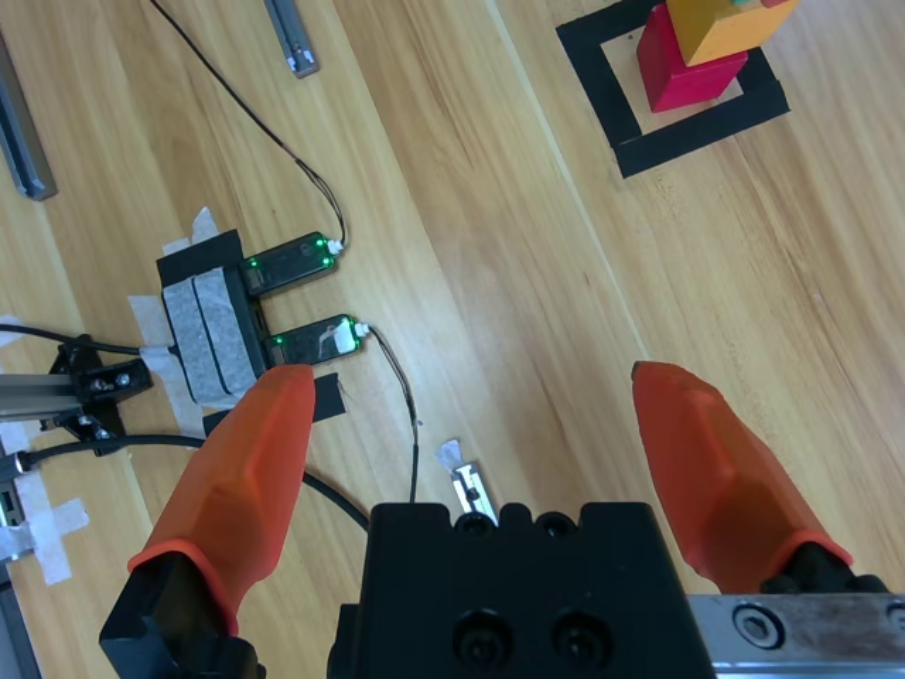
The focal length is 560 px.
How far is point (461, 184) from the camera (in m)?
0.332
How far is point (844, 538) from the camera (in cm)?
30.4
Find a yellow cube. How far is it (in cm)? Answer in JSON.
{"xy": [714, 28], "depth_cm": 24.9}
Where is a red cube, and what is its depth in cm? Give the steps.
Position in the image: (673, 85)
Opposite edges: (639, 45), (721, 94)
Apparent size = √((721 − 639)² + (94 − 45)²) = 96 px
Physical size ≈ 5.4 cm
Distance from the camera = focal length × physical size ÷ apparent size = 560 × 5.4 ÷ 96 = 31.5 cm
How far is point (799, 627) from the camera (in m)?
0.071
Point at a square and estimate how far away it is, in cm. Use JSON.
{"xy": [639, 152], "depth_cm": 32.4}
